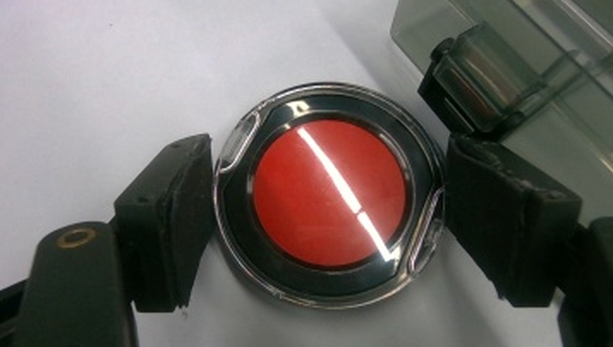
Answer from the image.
measured distance the spot at pixel (424,55) to the box latch seen at (474,78): 26mm
the spot at pixel (291,48) distance to camera: 119mm
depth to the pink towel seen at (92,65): no pink towel visible
round case in frame: true
